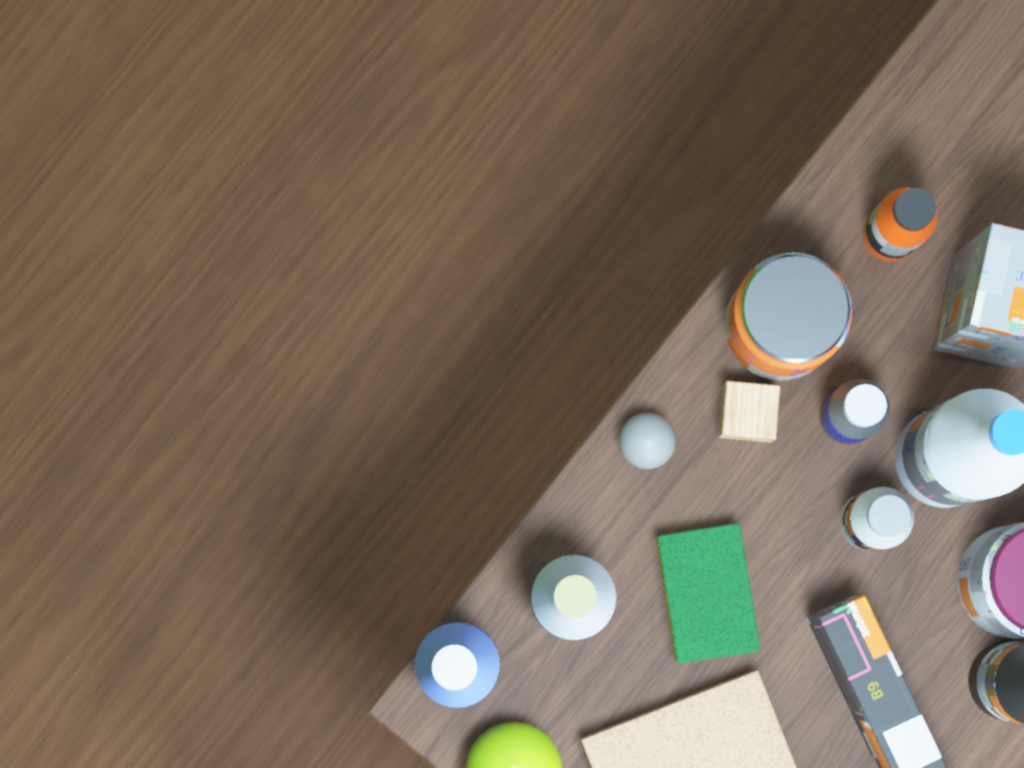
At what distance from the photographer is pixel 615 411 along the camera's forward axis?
2.140m

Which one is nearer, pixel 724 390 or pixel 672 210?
pixel 724 390

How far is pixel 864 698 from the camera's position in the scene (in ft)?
6.668

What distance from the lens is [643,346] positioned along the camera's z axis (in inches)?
110.90

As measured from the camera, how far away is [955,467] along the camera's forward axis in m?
1.933

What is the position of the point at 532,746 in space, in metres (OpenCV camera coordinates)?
(0.015, 0.268, 2.059)

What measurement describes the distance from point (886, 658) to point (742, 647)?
0.116m

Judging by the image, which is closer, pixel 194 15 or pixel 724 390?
pixel 724 390

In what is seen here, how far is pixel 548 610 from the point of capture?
199.2 cm

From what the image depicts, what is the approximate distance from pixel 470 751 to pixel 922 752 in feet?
1.094

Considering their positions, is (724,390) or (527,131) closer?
(724,390)

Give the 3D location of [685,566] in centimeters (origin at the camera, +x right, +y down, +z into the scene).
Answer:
(13.1, 13.7, 209.8)

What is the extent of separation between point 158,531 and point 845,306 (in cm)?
99.9

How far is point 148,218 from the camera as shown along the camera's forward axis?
282.7 cm

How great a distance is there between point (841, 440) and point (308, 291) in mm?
853

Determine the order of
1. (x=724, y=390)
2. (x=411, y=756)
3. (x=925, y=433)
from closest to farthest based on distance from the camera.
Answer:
(x=925, y=433) < (x=724, y=390) < (x=411, y=756)

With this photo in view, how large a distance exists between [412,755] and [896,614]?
0.788 metres

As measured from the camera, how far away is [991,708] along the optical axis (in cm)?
205.9

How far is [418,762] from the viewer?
2782mm

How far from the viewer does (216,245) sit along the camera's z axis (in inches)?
111.22

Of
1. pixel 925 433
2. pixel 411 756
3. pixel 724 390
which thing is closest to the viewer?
pixel 925 433

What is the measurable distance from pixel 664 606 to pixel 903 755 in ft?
0.720

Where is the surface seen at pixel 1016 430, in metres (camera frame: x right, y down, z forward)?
(0.332, 0.031, 1.837)
